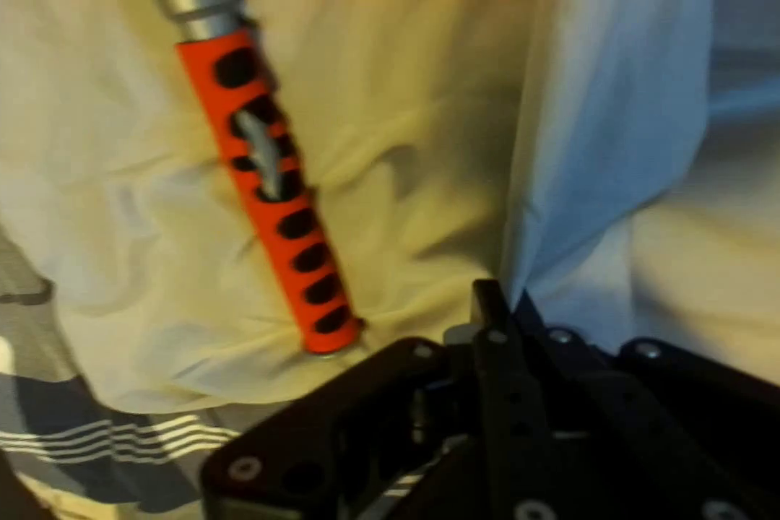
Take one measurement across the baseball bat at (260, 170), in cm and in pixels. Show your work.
Real size ≈ 3.5 cm
Edges: (233, 181), (298, 156)
Apparent size = √((298 - 233)² + (181 - 156)²) = 70 px
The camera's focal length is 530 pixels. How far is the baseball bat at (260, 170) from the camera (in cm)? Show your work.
Distance = focal length · real size / apparent size = 530 · 3.5 / 70 = 26.5 cm
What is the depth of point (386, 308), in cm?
29.8
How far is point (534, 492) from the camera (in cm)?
7.2
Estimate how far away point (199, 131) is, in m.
0.282
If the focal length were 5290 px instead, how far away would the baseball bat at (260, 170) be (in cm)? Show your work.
Distance = focal length · real size / apparent size = 5290 · 3.5 / 70 = 264.5 cm
